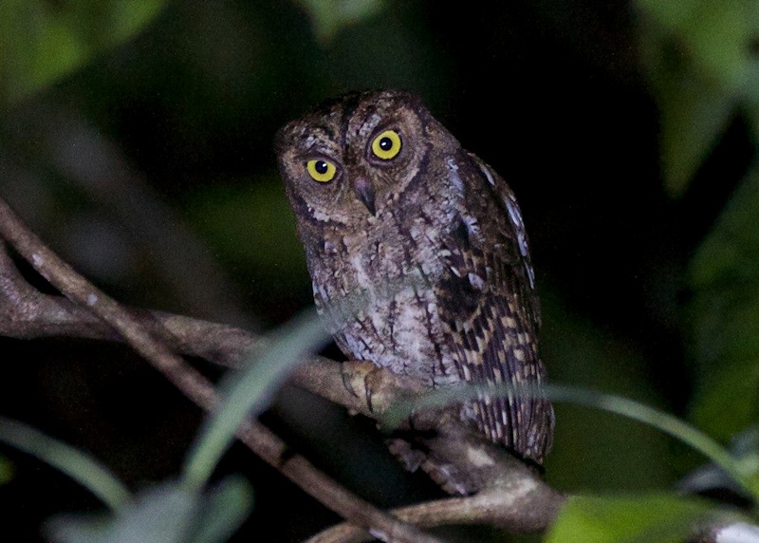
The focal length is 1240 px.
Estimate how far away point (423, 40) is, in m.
0.55
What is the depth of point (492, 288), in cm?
55.6
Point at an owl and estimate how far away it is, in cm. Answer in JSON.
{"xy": [417, 255], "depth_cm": 55.0}
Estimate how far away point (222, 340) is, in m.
0.47
